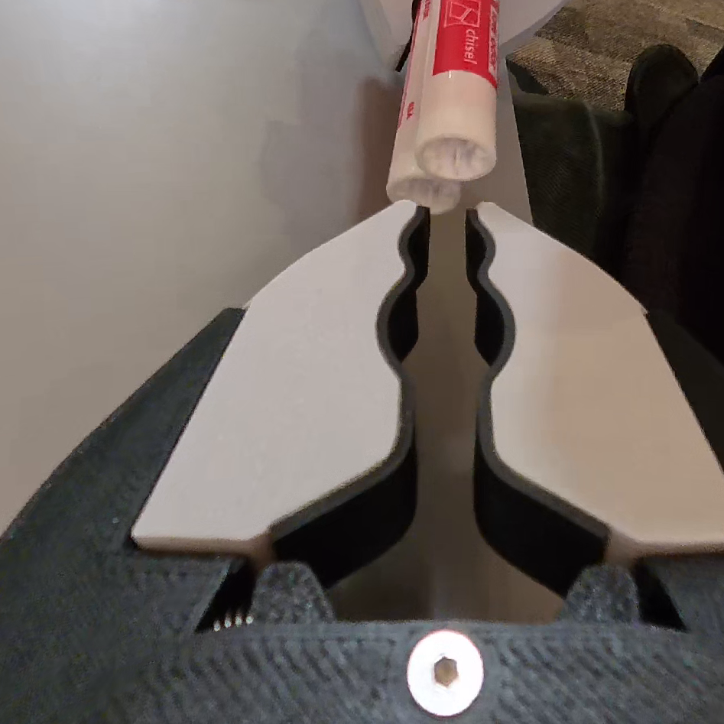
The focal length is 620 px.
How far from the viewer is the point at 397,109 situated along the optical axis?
20.1cm

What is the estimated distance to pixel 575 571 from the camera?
0.233 ft

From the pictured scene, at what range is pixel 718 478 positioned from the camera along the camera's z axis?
2.69 inches

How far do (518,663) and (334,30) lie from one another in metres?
0.206

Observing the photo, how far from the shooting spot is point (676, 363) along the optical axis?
0.082 meters

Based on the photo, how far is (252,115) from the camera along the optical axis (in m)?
0.184

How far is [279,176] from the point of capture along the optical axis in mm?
181

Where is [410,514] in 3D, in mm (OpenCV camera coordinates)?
(7, 18, 81)

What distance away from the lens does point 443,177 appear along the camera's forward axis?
0.132m

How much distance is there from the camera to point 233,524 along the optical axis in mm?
72

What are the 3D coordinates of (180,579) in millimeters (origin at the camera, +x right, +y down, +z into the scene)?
(-17, 20, 68)

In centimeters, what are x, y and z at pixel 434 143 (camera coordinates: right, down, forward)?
(1.6, -4.7, 12.5)

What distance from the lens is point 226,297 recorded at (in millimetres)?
167
